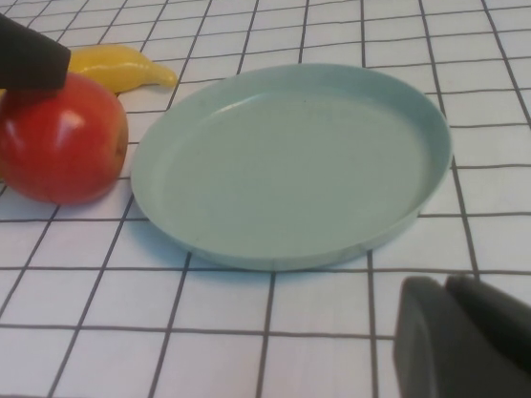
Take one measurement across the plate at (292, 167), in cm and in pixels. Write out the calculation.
Physical size ≈ 18.8 cm
Opposite edges: (133, 190), (451, 144)
Apparent size = √((451 − 133)² + (190 − 144)²) = 321 px
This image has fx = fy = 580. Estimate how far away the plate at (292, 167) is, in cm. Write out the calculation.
Depth = focal length × physical size / apparent size = 580 × 18.8 / 321 = 34.0 cm
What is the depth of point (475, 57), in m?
0.426
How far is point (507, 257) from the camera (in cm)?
28.6
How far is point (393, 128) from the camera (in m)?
0.372
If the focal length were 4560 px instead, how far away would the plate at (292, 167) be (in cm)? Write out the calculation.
Depth = focal length × physical size / apparent size = 4560 × 18.8 / 321 = 267.1 cm
